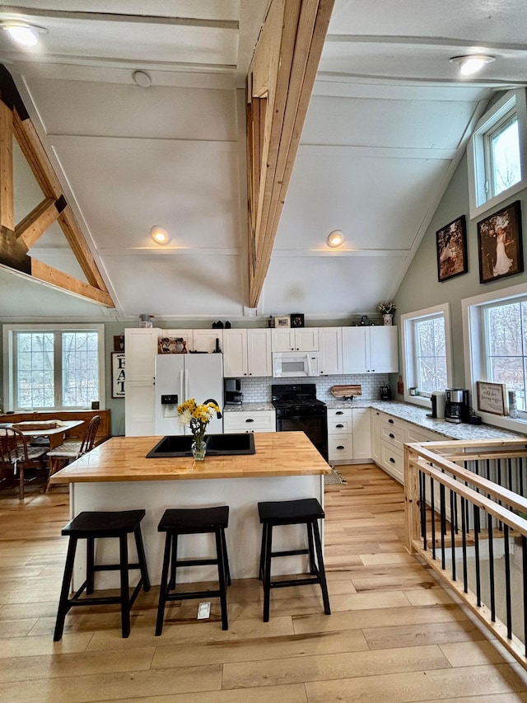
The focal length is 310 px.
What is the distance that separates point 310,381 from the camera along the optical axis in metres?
5.04

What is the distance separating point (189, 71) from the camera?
7.84ft

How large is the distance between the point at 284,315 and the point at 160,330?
192 cm

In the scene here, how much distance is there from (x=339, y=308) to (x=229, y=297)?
5.86 ft

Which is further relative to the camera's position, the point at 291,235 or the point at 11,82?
the point at 291,235

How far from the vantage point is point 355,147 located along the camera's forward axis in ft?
10.3

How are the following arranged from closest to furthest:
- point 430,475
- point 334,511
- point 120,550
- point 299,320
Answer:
point 120,550
point 430,475
point 334,511
point 299,320

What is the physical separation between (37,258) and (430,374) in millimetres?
5492

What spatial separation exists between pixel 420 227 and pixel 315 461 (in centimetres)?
332

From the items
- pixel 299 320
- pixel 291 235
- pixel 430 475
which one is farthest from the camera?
pixel 299 320

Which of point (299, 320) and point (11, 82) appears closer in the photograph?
point (11, 82)

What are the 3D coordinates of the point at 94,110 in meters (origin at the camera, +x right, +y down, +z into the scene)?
(-1.53, -2.18, 2.79)

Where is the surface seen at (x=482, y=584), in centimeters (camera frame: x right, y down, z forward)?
(154, 164, 218)

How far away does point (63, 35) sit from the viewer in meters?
1.98

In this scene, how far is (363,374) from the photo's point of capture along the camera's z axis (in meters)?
5.08

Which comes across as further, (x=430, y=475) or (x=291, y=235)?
(x=291, y=235)

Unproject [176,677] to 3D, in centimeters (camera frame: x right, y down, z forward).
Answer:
(-42, 158, 151)

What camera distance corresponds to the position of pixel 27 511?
323 cm

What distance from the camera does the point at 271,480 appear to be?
2199 millimetres

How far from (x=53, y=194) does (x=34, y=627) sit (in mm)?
3795

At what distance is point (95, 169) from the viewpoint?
324cm

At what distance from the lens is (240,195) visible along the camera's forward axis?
136 inches

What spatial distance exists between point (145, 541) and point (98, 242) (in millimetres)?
3432
